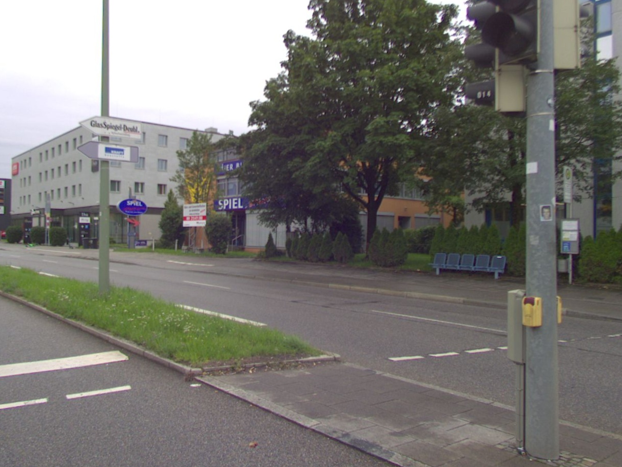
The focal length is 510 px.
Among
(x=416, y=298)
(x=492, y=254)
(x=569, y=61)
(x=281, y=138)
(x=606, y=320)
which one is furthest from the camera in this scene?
(x=281, y=138)

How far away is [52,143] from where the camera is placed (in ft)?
238

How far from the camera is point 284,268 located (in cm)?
2451

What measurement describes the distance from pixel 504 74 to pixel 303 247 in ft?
72.1

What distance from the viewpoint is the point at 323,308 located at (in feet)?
38.4

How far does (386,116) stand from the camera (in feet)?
70.4

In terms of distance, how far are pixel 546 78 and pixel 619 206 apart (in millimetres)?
23515

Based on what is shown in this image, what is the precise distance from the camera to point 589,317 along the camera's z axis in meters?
12.0

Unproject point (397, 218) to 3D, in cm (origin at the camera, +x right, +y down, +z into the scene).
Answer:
(716, -128, 4489)

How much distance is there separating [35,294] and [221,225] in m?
22.6

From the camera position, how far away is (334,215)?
28.8m

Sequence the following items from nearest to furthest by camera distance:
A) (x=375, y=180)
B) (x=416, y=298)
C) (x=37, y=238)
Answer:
(x=416, y=298) < (x=375, y=180) < (x=37, y=238)

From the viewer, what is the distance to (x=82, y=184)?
2477 inches

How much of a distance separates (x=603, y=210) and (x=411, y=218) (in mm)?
20685

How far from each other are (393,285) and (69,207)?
61.1m

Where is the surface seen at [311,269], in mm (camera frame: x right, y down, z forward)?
(-17, 1602, 23595)

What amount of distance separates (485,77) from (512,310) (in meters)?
9.97

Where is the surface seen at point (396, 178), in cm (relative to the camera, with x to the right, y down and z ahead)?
(373, -240, 2360)

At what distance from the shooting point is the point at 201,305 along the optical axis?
1137 cm

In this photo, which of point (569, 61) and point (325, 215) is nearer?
point (569, 61)

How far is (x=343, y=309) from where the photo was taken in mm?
11810

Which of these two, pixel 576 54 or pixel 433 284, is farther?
pixel 433 284
